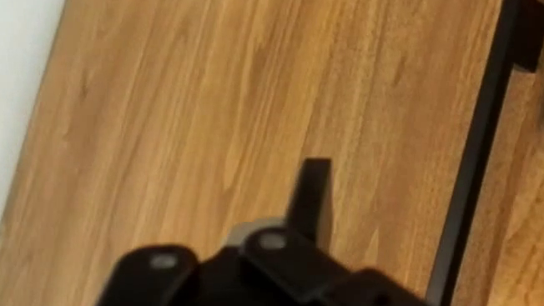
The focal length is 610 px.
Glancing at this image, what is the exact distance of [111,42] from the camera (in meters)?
0.604

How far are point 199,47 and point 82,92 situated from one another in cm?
18.1

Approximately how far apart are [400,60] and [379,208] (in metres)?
0.086

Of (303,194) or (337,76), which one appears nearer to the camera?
(303,194)

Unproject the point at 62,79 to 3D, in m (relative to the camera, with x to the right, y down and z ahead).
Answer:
(-0.208, -0.076, 0.663)

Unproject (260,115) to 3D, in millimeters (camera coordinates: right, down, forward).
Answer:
(-7, -26, 429)

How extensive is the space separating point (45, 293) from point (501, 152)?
18.29 inches

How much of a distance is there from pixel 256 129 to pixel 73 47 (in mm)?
311

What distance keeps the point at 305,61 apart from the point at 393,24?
2.85 inches

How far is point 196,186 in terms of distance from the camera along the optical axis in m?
0.471

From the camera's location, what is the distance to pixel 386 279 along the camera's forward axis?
96 millimetres

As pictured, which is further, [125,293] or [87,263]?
[87,263]

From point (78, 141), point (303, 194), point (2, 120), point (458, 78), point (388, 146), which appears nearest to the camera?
point (303, 194)

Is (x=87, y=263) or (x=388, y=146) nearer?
(x=388, y=146)

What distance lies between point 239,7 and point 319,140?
0.143 meters

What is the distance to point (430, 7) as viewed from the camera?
0.336m

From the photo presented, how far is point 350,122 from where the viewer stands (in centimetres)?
36.7

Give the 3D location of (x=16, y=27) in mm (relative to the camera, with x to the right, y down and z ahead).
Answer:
(-258, -130, 676)

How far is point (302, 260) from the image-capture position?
0.111 meters

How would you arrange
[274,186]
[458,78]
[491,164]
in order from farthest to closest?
1. [274,186]
2. [458,78]
3. [491,164]

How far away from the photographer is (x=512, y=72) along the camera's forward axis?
0.292 m

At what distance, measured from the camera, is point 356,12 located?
1.237 feet

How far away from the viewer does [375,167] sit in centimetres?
34.8
